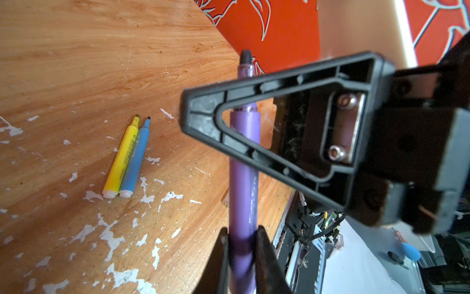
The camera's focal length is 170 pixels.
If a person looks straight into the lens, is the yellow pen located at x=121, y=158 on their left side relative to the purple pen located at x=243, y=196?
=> No.
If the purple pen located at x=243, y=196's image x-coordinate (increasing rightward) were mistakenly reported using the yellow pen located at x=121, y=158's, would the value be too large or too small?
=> Too small.
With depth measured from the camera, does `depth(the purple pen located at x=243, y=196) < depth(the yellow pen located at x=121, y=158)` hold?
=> Yes.
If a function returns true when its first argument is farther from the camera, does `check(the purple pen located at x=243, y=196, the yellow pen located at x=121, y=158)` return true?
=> No.
